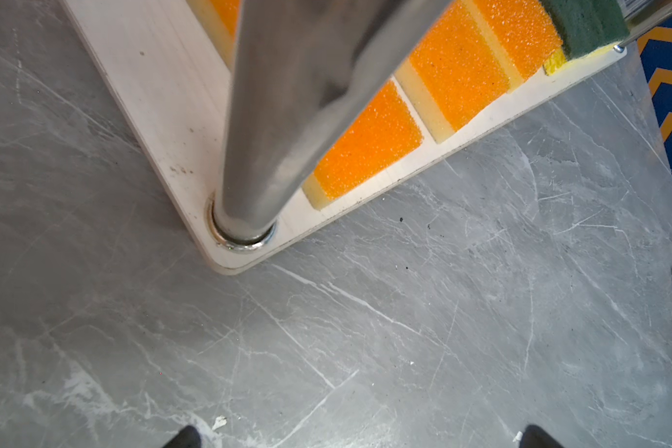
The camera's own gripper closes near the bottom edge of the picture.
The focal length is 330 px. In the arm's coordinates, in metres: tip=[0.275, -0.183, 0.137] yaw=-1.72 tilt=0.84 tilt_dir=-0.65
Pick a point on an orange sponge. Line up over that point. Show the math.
Orange sponge: pixel (381, 136)
Where the gripper would land: (267, 392)
Error right in the picture ≈ 0.032 m
Error up in the picture ≈ 0.126 m
Picture right, in the arm's axes = (cos(yaw), sin(yaw)) = (cos(-1.72), sin(-1.72)) = (-0.149, -0.989)
Picture up, in the arm's axes = (-sin(yaw), cos(yaw)) = (0.989, -0.149)
Move = error right × picture right + error up × picture up = 0.032 × (-0.149, -0.989) + 0.126 × (0.989, -0.149) = (0.120, -0.050) m
Goal = tip + move = (0.275, -0.183) + (0.120, -0.050) = (0.395, -0.233) m
Length of the move = √(0.120² + (-0.050)²) = 0.130 m
Lined up before moving (within 0.02 m)? 0.130 ≥ 0.02, so no
